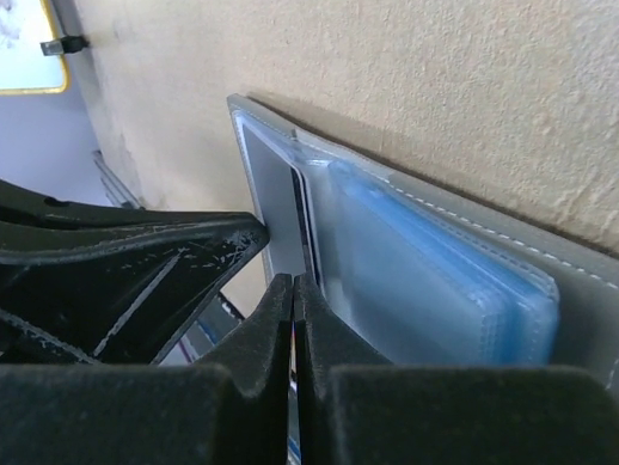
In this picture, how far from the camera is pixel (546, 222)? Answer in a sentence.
Pixel (546, 222) sits about 9.1 cm away.
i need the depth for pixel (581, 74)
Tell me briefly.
7.6 cm or so.
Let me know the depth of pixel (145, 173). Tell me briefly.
About 43.4 cm from the camera.
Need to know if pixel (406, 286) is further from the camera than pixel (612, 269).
Yes
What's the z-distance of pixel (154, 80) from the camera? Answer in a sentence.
Pixel (154, 80) sits about 29.6 cm away.
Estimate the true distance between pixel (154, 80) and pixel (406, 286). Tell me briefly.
Best guess: 24.6 cm.
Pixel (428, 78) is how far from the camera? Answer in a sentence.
That's 10.4 cm.
